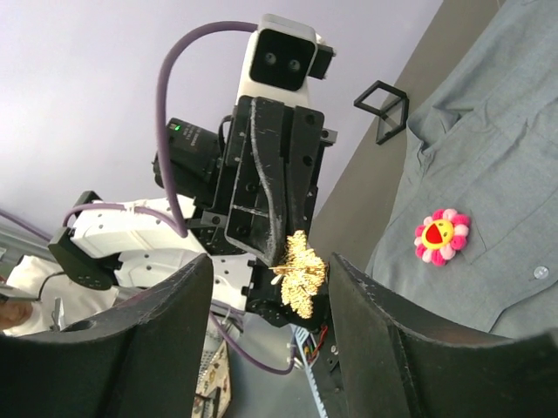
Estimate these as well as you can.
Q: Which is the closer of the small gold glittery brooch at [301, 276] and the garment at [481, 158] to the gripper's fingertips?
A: The small gold glittery brooch.
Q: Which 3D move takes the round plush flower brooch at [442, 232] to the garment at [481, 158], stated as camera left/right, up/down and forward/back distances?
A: 2.1 in right; 3.5 in up; 0.4 in forward.
